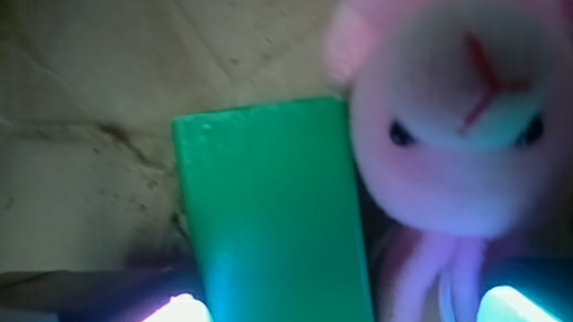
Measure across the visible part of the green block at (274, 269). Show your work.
Physical size ≈ 3.3 cm
Edges: (203, 280), (365, 257)
Size in pixels = √((365 - 203)² + (280 - 257)²) = 164 px
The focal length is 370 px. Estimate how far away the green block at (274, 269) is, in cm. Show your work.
Depth = focal length · physical size / size in pixels = 370 · 3.3 / 164 = 7.4 cm
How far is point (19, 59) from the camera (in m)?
0.087
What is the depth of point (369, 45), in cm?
7.4
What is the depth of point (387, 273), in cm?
7.9
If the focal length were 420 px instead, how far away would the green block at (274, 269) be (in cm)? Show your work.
Depth = focal length · physical size / size in pixels = 420 · 3.3 / 164 = 8.5 cm
